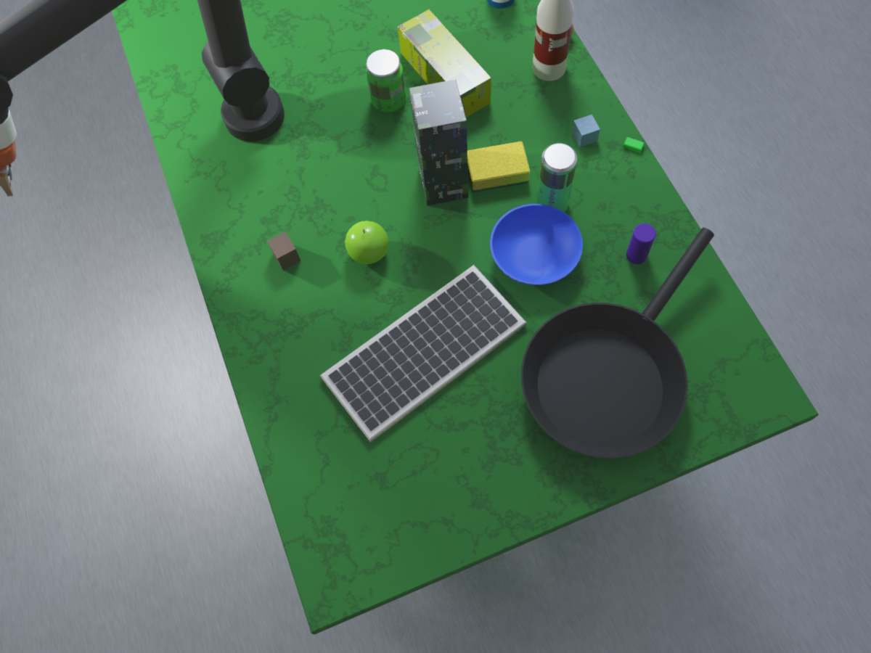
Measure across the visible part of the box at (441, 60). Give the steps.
True size ≈ 20.6 cm
Endpoints: (406, 22), (483, 107)
Size in the image = √((483 − 406)² + (107 − 22)²) = 115 px
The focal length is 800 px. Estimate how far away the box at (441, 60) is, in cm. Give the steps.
Distance from the camera = focal length × true size ÷ size in the image = 800 × 20.6 ÷ 115 = 143.3 cm
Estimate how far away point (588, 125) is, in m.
1.357
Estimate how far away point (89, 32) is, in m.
2.349
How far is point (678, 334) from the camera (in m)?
1.235
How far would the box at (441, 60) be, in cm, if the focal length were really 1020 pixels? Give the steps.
Distance from the camera = focal length × true size ÷ size in the image = 1020 × 20.6 ÷ 115 = 182.7 cm
